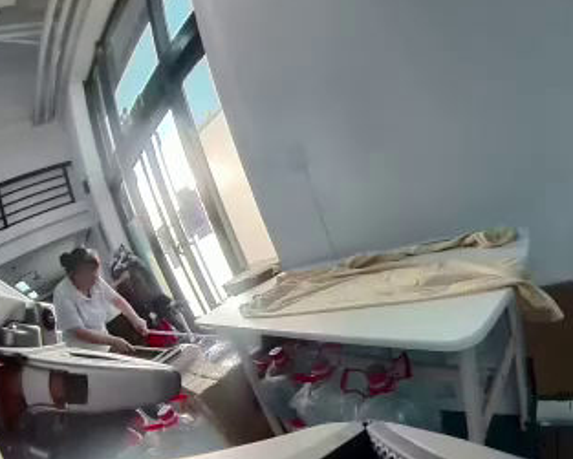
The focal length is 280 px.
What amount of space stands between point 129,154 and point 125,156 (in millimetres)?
127

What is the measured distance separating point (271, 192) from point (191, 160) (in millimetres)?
1305

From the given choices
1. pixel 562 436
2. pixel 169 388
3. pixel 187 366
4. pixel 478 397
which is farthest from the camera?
pixel 187 366

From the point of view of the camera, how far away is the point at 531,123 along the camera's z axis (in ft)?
2.169

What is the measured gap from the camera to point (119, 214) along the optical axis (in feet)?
14.673

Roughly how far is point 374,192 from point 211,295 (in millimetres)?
2466

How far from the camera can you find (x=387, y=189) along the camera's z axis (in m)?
1.072

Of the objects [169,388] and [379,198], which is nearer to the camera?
[169,388]

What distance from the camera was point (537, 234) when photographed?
696mm

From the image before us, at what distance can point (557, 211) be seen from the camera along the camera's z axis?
25.18 inches

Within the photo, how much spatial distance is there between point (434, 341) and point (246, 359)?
111.7 cm

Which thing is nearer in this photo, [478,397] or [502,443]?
[478,397]

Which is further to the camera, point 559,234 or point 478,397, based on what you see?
point 559,234

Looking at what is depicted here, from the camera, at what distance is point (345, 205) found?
4.043 feet

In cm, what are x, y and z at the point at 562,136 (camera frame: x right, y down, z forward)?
(81.5, -35.3, 59.7)

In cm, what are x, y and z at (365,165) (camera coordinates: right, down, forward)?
(31.0, -27.0, 112.0)

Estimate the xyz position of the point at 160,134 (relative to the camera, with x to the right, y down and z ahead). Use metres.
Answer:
(-1.320, -0.998, 2.947)

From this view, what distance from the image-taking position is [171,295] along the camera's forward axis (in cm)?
393.9

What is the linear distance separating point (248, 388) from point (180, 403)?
1.073 ft

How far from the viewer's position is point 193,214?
9.249ft

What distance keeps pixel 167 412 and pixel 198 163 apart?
2.009m

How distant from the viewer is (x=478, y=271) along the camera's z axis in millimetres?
416

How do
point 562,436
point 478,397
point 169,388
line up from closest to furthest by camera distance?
point 169,388 → point 478,397 → point 562,436
